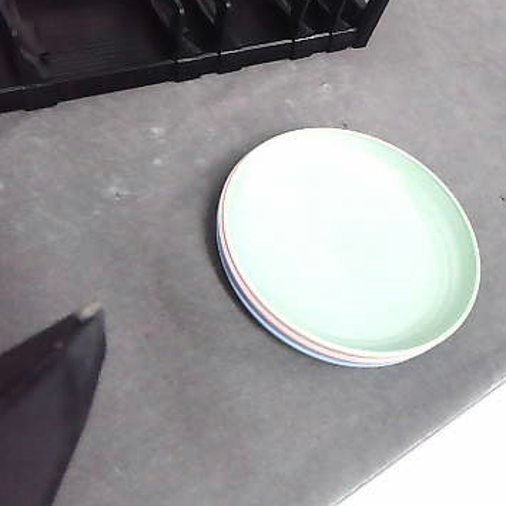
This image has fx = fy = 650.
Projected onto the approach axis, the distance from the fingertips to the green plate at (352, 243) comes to 0.362 m.
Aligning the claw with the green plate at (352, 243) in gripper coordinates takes 0.017 m right and 0.171 m down.
